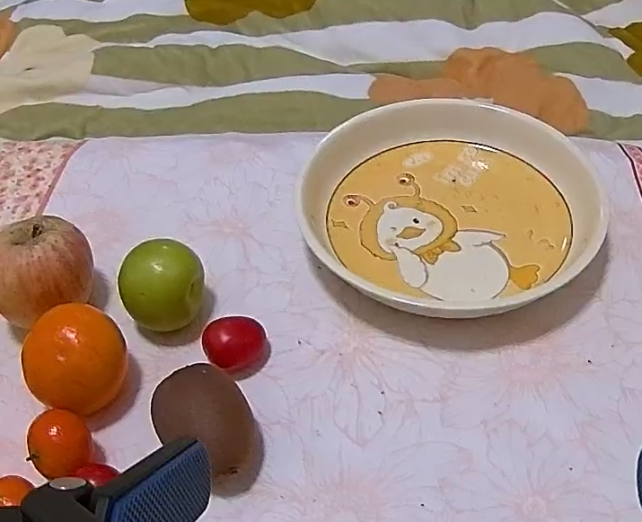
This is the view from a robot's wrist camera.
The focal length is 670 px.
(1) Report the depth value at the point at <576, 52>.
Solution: 85.3 cm or so.
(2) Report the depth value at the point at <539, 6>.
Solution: 91.4 cm or so.
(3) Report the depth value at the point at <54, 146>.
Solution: 54.1 cm or so.
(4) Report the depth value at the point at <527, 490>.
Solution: 30.6 cm or so.
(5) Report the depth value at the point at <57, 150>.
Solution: 53.8 cm or so.
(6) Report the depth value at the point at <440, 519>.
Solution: 30.1 cm or so.
